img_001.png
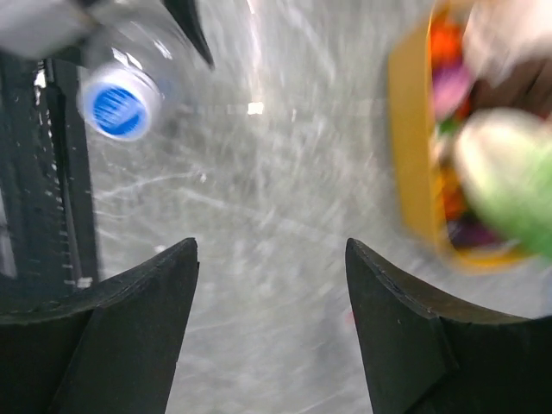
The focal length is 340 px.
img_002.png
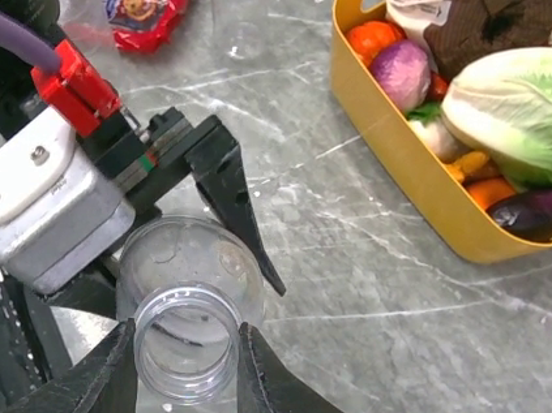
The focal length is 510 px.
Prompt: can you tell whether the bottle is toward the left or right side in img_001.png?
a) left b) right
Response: a

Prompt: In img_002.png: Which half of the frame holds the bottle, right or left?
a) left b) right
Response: a

